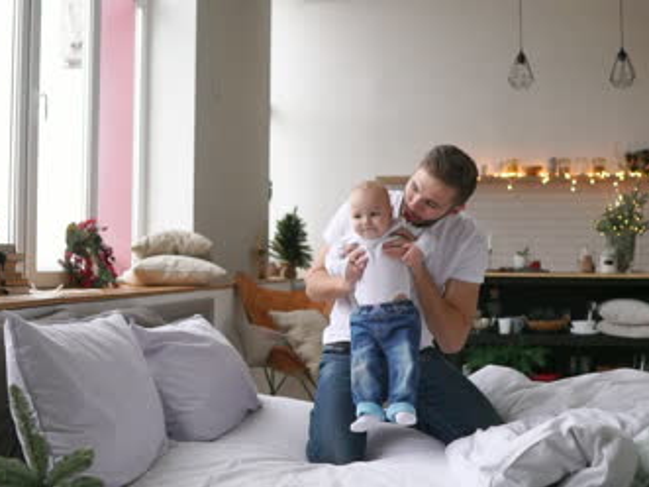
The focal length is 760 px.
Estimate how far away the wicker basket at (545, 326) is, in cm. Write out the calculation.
Endpoints: (526, 326), (569, 325)
True size ~ 37.5 cm
Size in pixels = sqrt((569 - 526)**2 + (326 - 325)**2) = 43 px
Distance from the camera = focal length * true size / size in pixels = 760 * 37.5 / 43 = 662.8 cm
